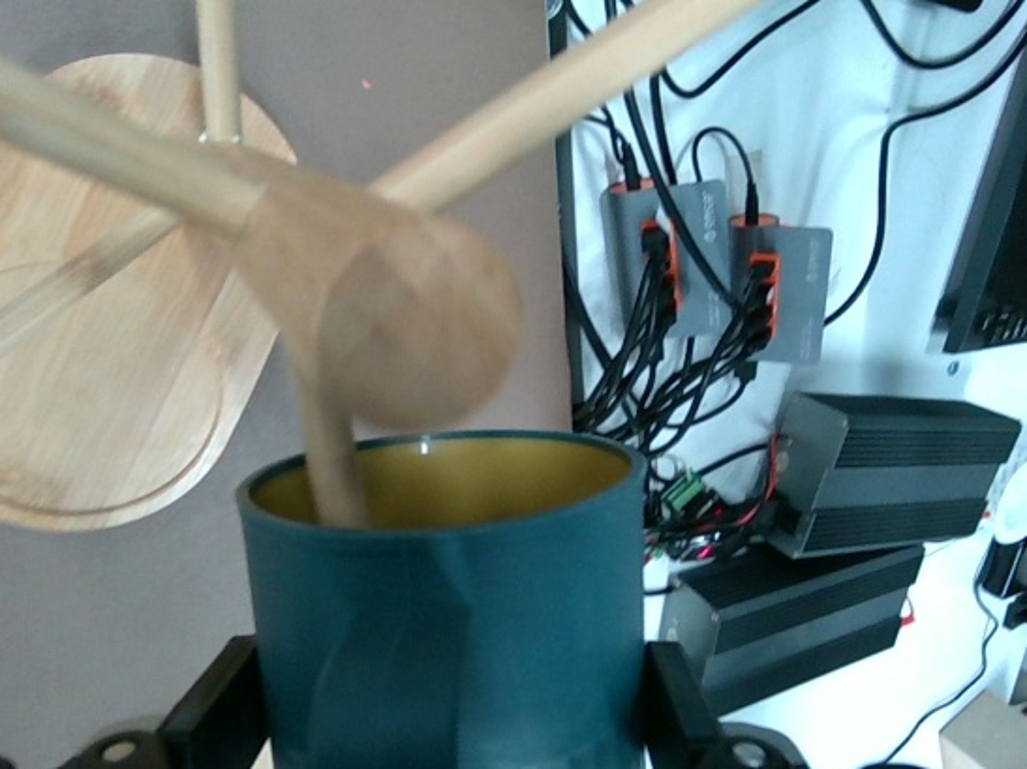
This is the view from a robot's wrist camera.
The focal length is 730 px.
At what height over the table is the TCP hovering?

I'd estimate 0.245 metres.

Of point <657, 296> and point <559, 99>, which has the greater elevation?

It's point <559, 99>.

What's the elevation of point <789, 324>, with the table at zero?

It's 0.046 metres up.

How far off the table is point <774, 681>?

Its height is 0.055 metres.

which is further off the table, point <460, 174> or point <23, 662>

It's point <460, 174>.

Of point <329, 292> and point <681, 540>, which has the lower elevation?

It's point <681, 540>.

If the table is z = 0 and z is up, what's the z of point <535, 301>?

It's 0.000 metres up.

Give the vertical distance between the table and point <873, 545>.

It's 0.056 metres up.

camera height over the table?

It's 0.360 metres up.

